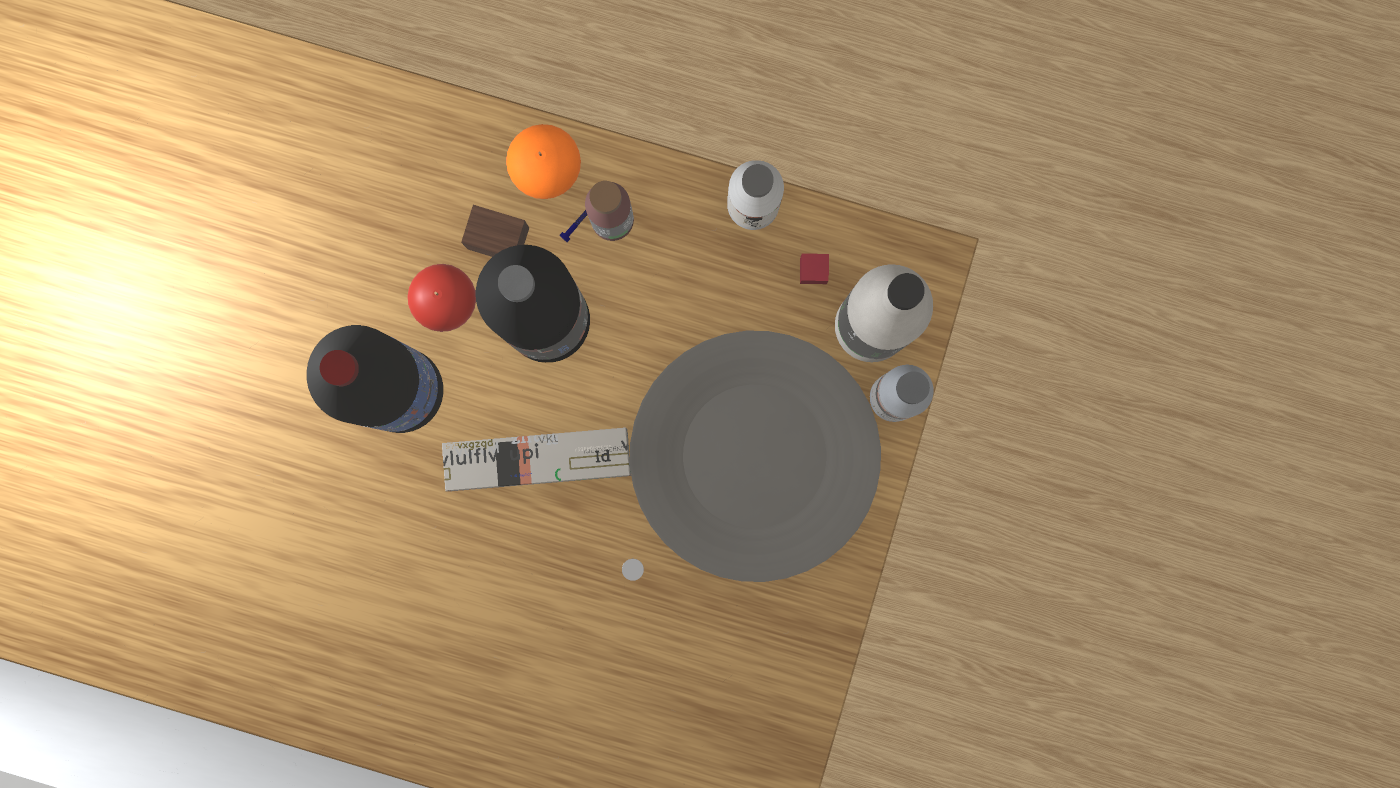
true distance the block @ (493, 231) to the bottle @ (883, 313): 1.4 feet
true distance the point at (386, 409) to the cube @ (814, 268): 1.5 feet
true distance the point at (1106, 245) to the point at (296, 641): 4.8 feet
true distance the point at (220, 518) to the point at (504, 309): 1.5 feet
